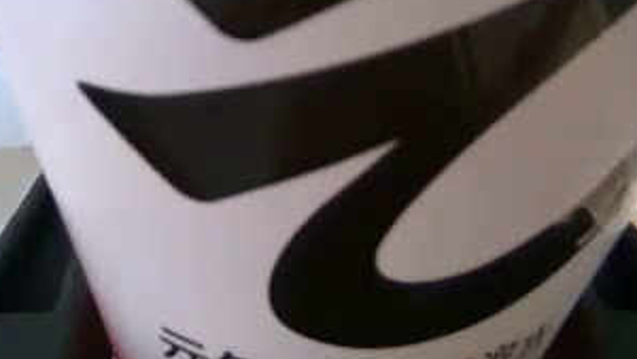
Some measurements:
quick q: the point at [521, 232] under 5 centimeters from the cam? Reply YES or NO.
NO.
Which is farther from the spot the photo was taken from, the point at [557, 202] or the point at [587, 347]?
The point at [587, 347].
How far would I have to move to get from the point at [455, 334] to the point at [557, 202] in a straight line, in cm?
Approx. 1.7 centimeters.
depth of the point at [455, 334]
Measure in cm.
Approx. 6.9 centimeters.
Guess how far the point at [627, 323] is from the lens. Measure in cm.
Approx. 8.3 centimeters.
